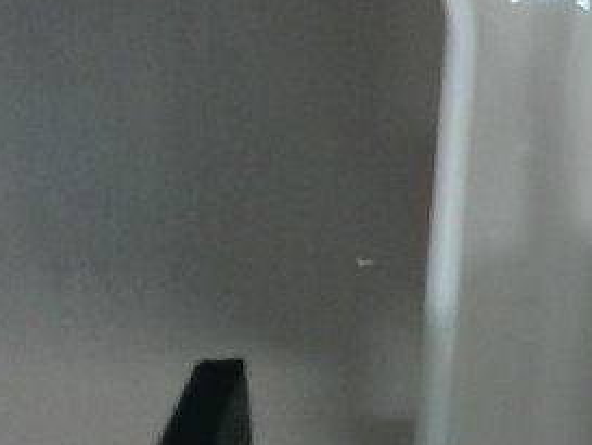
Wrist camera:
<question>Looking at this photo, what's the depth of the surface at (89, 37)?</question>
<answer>About 213 millimeters.</answer>
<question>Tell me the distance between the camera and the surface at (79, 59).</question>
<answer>About 214 millimeters.</answer>
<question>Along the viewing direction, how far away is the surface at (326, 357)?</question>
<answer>About 211 millimeters.</answer>
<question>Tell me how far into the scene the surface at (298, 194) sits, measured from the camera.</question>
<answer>About 209 millimeters.</answer>
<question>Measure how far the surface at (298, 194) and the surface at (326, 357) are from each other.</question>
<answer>About 34 millimeters.</answer>
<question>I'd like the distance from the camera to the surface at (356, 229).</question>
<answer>About 208 millimeters.</answer>
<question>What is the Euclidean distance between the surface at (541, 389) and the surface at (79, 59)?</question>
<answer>About 120 millimeters.</answer>
